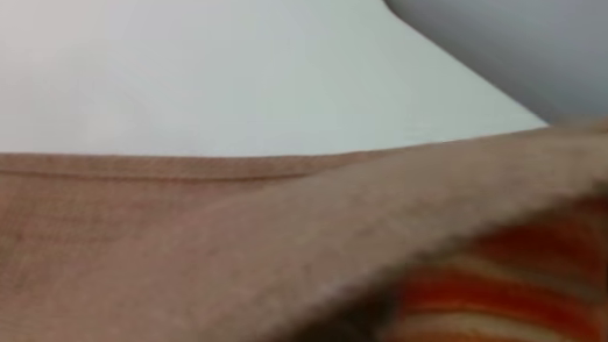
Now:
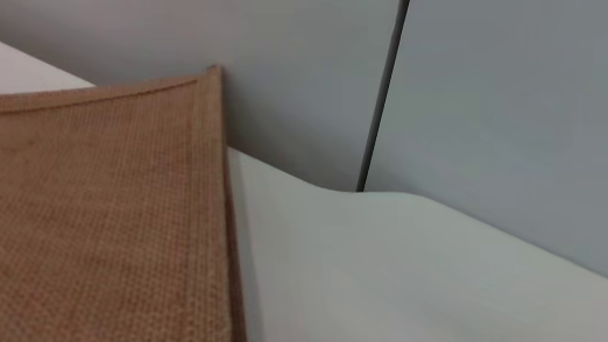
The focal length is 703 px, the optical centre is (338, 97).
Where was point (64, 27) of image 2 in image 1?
[572, 91]
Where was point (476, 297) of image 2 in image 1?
out of view
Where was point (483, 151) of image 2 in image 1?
out of view
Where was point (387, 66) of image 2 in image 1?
out of view
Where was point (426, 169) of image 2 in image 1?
out of view
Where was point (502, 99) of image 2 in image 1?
out of view
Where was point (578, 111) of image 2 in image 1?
out of view
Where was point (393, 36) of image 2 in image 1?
out of view
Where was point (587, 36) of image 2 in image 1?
out of view
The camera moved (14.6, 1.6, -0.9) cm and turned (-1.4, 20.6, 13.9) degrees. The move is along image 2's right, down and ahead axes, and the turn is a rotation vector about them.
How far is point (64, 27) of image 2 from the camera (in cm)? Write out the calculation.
Match in image 1: (572, 91)
Lens distortion: small
Without the rotation = (572, 91) rotated by (1.4, -20.6, -13.9) degrees = (304, 51)
Shift in x = 304 - 64 = 240 px
Pixels from centre = 304 - 338 = -34 px
Depth = (focal length × move right - pixels from centre × move ahead) / shift = (703 × 14.6 - (-34) × (-0.9)) / 240 = (10263.8 - 30.6) / 240 = 10233.2 / 240 = 42.6 cm
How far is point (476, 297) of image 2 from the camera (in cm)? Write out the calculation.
Match in image 1: out of view, so can't triangulate
Depth ≈ 33.7 cm
